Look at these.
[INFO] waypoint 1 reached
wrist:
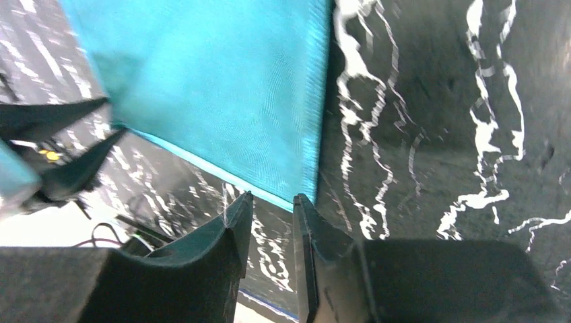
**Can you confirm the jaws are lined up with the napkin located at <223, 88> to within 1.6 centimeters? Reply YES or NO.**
NO

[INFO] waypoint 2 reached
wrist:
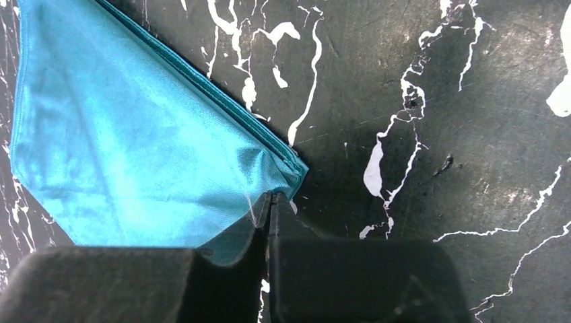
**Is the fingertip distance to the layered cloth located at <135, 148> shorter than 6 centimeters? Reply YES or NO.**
NO

